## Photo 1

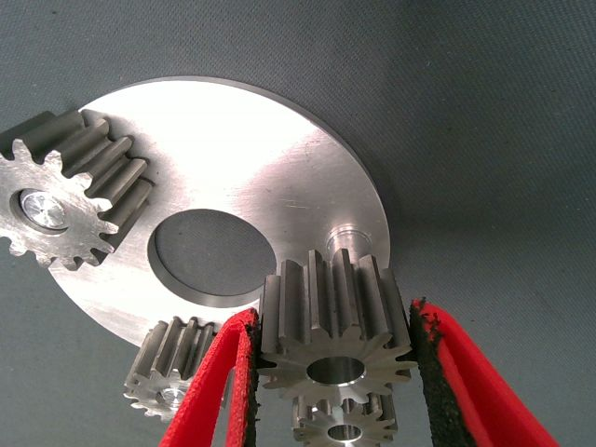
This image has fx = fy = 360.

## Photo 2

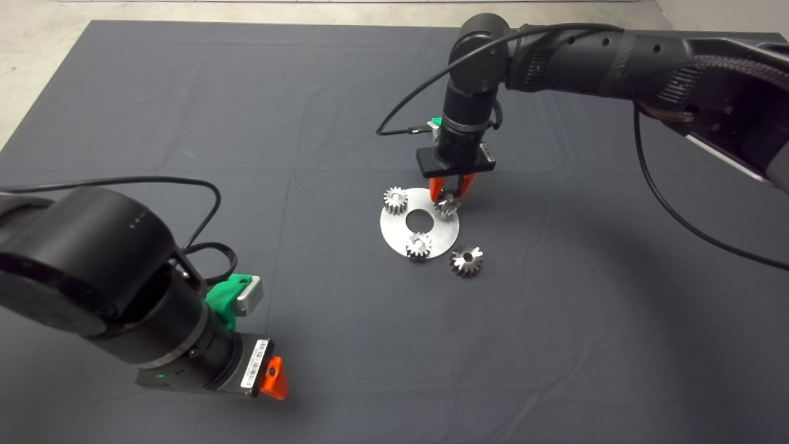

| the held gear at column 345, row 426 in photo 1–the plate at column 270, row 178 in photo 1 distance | 5 inches. |
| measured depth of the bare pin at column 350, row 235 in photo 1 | 5 inches. |
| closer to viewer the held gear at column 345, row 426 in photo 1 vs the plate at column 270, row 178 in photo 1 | The plate. |
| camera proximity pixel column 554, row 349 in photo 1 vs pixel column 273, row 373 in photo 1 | Pixel column 273, row 373 in photo 1. |
